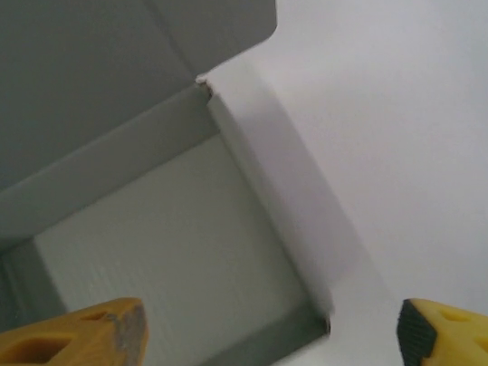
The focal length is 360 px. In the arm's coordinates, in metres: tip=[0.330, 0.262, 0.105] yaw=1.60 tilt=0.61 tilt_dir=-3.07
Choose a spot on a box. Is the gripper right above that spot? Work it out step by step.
Box: at (169, 241)
Going straight down, the gripper lands at: (278, 282)
Offset right in the picture ≈ -0.055 m
Offset up in the picture ≈ 0.021 m
Picture right, in the arm's axes = (cos(yaw), sin(yaw)) = (cos(1.60), sin(1.60)) = (-0.029, 1.000)
Picture up, in the arm's axes = (-sin(yaw), cos(yaw)) = (-1.000, -0.029)
Move = offset right · picture right + offset up · picture up = -0.055 · (-0.029, 1.000) + 0.021 · (-1.000, -0.029) = (-0.019, -0.056) m
New position = tip + move = (0.330, 0.262) + (-0.019, -0.056) = (0.311, 0.206) m
Distance to move = √((-0.019)² + (-0.056)²) = 0.059 m
Lined up (within 0.02 m)? 0.059 ≥ 0.02, so no
